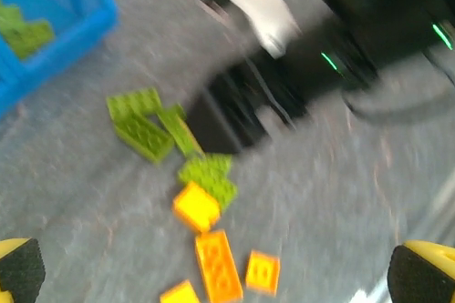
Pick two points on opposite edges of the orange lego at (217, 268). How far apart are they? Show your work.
True span ≈ 3.4 cm
Opposite edges: (202, 273), (234, 264)
Span in pixels = sqrt((234 - 202)^2 + (273 - 264)^2) = 33 px
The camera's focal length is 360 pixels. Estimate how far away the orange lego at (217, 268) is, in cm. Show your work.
Depth = focal length * true span / span in pixels = 360 * 3.4 / 33 = 37.1 cm
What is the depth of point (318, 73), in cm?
23.3
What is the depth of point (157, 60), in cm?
49.5
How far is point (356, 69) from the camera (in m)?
0.223
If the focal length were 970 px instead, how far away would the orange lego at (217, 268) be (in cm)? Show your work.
Depth = focal length * true span / span in pixels = 970 * 3.4 / 33 = 99.9 cm
